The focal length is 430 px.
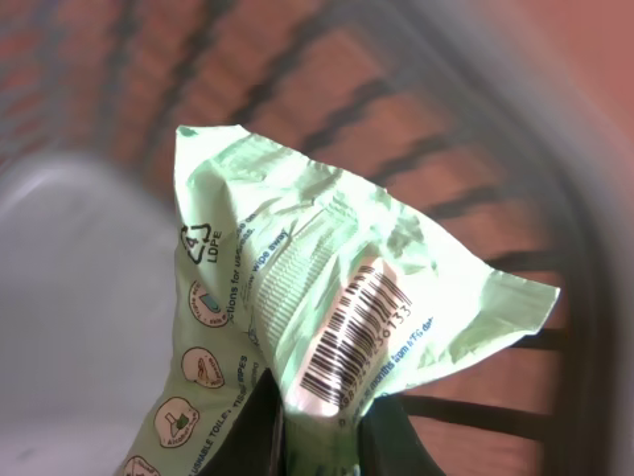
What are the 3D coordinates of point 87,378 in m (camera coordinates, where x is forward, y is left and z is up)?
(0.270, 0.146, -0.090)

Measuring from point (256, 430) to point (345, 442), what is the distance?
0.01m

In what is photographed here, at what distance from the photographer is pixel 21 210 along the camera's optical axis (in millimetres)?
271

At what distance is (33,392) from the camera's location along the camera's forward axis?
25.4 cm

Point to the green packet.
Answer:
(284, 251)

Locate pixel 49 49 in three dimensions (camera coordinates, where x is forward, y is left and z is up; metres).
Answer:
(0.209, 0.132, 0.093)

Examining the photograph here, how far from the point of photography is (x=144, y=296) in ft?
0.98

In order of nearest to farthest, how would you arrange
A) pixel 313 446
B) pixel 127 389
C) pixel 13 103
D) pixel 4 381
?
pixel 313 446, pixel 13 103, pixel 4 381, pixel 127 389

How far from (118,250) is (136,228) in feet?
0.07

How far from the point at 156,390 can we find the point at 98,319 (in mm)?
61

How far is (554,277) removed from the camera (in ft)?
0.61

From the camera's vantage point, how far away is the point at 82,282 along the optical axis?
0.28 metres

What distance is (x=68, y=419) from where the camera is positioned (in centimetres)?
26.0

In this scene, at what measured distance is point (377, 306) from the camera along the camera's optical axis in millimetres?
80

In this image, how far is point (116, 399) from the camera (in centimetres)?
27.5

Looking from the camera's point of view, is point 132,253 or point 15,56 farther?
point 132,253

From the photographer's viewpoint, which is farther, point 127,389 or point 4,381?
point 127,389

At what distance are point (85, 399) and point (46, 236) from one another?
0.11m
